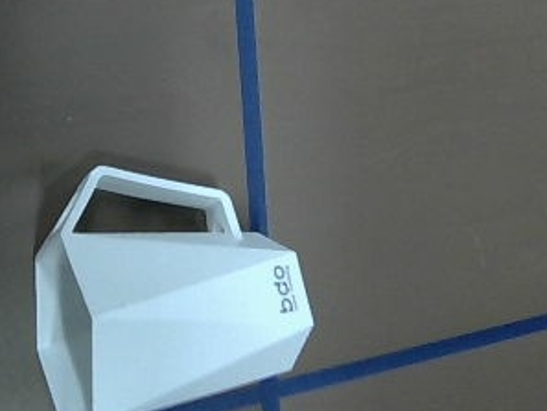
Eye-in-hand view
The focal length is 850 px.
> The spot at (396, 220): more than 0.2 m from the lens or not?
yes
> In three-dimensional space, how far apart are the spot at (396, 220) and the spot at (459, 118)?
0.067 m
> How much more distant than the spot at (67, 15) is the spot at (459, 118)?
0.113 m
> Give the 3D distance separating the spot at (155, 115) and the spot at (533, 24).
0.232 m
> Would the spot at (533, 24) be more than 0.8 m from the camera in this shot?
no
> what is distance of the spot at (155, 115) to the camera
0.401 m
